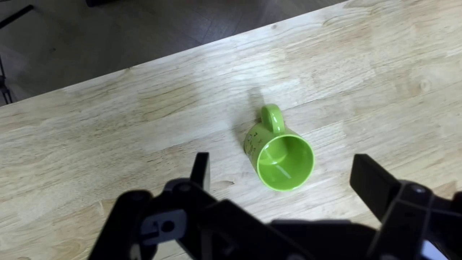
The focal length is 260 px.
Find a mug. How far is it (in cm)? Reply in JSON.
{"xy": [285, 163], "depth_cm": 45.0}
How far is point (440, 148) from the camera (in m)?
0.515
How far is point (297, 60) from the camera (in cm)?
43.2
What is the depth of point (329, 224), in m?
0.096
